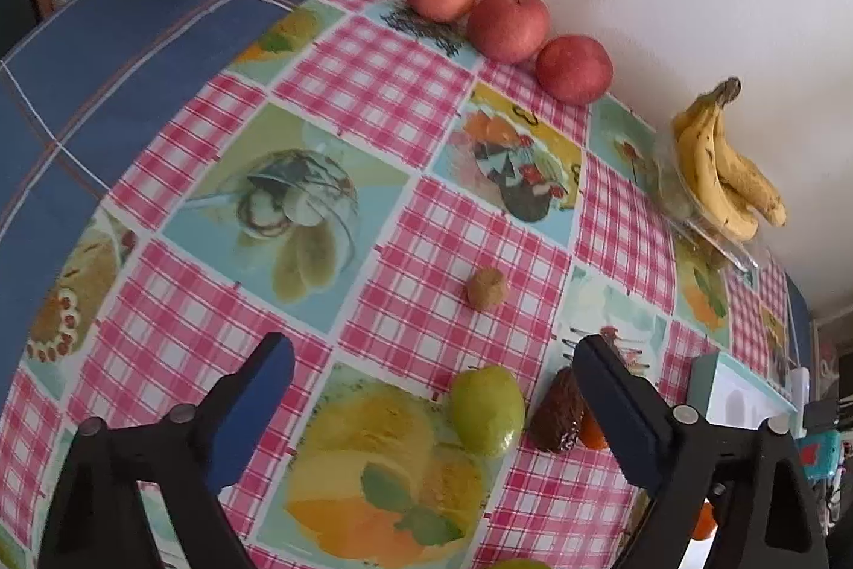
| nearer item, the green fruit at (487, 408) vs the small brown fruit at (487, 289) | the green fruit |
